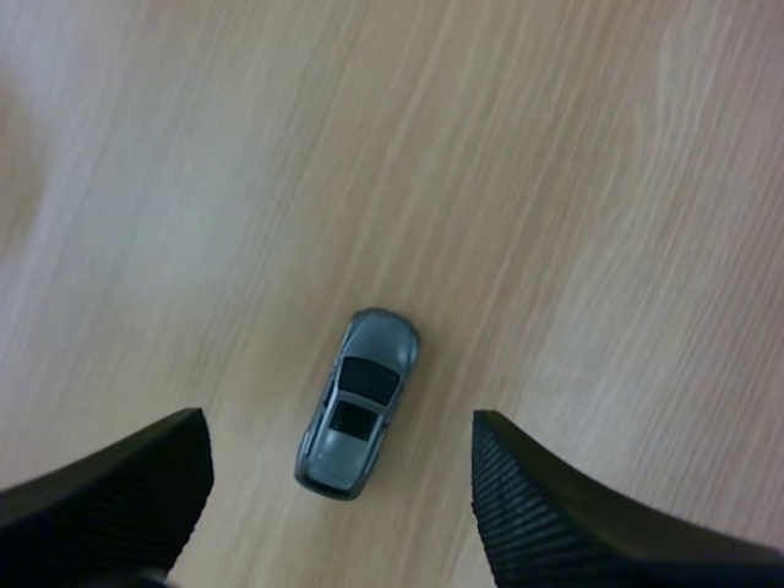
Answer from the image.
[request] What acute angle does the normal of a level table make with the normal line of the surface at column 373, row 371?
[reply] 11°
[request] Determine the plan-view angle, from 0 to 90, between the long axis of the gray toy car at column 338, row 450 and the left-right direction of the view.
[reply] 67°
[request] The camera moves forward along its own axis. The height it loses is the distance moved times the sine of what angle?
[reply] 88°
